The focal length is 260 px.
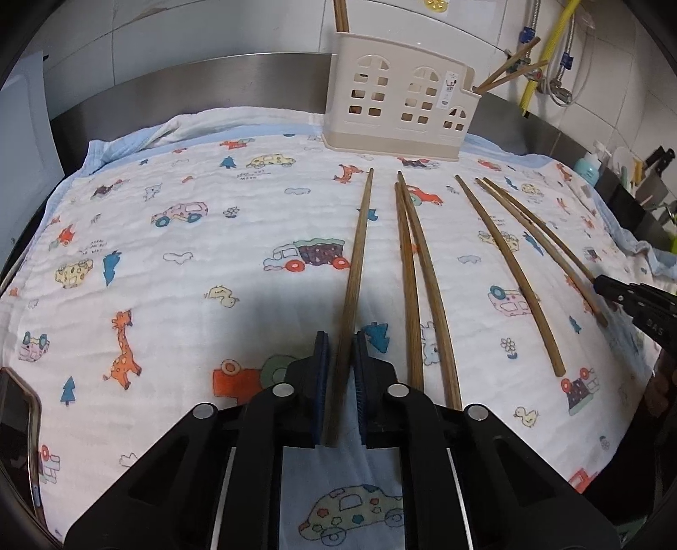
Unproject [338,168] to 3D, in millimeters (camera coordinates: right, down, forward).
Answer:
(-3, -107, 249)

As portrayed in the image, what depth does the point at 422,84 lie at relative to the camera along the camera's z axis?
0.732ft

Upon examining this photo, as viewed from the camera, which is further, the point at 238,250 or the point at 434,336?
the point at 238,250

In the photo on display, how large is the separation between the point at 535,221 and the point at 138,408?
398 millimetres

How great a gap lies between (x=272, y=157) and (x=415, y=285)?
199mm

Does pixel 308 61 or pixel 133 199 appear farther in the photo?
pixel 308 61

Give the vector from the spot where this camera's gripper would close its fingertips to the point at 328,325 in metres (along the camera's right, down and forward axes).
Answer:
(-0.006, -0.007, 0.005)

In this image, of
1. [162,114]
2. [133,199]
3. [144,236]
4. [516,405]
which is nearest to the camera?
[516,405]

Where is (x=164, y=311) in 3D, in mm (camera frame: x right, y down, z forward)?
(-101, 22, 124)

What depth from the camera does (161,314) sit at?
0.122 m

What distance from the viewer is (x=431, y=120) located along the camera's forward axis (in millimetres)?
264

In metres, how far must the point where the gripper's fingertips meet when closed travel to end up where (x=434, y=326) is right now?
0.056

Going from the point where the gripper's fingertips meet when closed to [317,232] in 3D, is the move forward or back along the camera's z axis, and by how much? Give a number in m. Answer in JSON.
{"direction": "forward", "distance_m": 0.051}

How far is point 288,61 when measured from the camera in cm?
26.4

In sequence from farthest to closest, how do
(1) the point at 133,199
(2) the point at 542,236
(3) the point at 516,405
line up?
(2) the point at 542,236, (1) the point at 133,199, (3) the point at 516,405

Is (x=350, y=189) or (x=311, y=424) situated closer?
(x=311, y=424)

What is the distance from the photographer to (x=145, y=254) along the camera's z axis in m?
0.148

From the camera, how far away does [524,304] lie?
0.533ft

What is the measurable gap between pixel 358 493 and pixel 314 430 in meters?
0.053

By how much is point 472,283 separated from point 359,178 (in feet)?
0.468

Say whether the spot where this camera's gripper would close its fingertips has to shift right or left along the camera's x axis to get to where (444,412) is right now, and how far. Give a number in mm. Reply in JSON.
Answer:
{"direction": "right", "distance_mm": 33}

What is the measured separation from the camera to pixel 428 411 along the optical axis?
0.217 feet

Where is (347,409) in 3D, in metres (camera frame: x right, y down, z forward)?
(0.003, 0.062, 0.108)

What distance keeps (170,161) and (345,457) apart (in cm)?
32.5

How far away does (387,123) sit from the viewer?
0.261 m

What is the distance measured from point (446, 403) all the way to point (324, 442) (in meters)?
0.064

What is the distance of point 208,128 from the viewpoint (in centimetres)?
27.9
